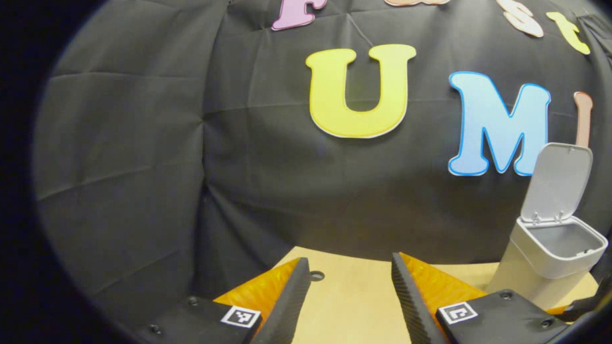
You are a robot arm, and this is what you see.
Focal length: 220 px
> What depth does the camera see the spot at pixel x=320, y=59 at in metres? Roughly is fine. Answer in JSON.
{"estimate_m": 0.63}
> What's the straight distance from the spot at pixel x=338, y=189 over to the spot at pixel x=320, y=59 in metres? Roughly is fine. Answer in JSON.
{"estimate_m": 0.50}
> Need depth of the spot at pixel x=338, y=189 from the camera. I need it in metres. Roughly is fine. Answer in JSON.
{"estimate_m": 0.65}
